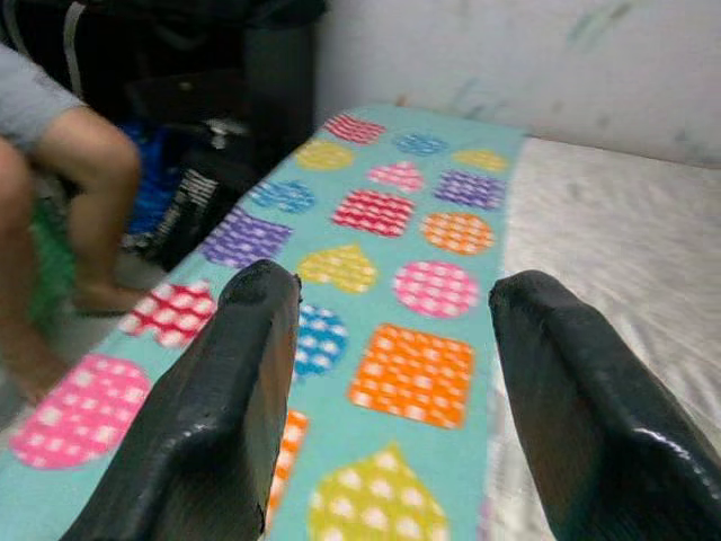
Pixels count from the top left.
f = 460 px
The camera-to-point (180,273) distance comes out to 685 mm.
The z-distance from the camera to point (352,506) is 429 mm.
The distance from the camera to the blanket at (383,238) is 791 mm.
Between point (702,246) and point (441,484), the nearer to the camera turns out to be point (441,484).
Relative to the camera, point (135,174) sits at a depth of 912 mm.
